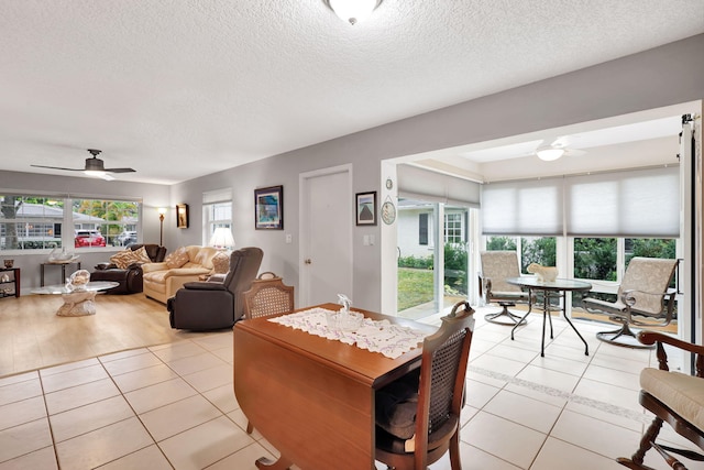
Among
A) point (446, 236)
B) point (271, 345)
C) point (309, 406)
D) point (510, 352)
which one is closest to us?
point (309, 406)

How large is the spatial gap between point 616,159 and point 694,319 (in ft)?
9.22

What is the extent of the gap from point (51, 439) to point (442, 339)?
2.41 meters

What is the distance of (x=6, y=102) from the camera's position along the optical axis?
2.87 metres

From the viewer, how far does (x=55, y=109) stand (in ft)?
9.96

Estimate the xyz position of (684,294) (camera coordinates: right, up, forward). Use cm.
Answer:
(241, -43, 237)

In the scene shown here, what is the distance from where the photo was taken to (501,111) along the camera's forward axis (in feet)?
8.75

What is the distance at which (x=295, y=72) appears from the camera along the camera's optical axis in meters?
2.36

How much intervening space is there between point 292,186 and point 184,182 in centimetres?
413

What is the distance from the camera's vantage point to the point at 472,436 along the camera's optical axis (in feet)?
6.63

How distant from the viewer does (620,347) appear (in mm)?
3562

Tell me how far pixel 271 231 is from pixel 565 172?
4.38 m

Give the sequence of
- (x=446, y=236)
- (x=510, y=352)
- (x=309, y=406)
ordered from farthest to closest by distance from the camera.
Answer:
(x=446, y=236) → (x=510, y=352) → (x=309, y=406)

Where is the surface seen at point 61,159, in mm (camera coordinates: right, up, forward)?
(-4531, 1182, 5098)

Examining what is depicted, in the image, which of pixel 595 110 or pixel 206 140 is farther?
pixel 206 140

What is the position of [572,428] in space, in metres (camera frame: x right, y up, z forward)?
(1.41, -1.23, 2.09)

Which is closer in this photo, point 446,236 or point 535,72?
point 535,72

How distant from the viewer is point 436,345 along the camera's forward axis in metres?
1.18

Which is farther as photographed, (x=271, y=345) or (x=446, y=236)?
(x=446, y=236)

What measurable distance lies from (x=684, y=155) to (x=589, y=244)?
94.1 inches

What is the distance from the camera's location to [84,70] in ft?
7.60

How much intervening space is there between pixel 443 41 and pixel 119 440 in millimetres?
3077

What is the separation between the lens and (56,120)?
3.34 meters
